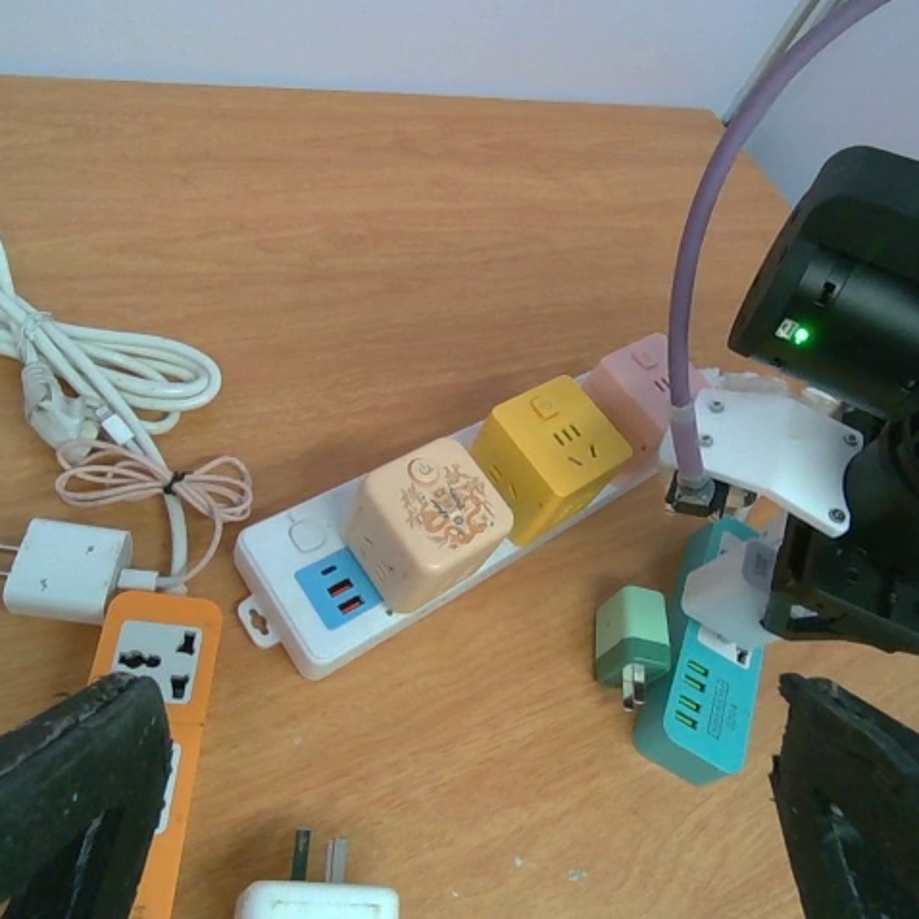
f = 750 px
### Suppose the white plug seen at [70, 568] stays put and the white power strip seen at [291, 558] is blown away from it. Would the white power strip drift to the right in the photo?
yes

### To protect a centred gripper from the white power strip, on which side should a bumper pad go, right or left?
left

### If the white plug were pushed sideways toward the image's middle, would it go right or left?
right

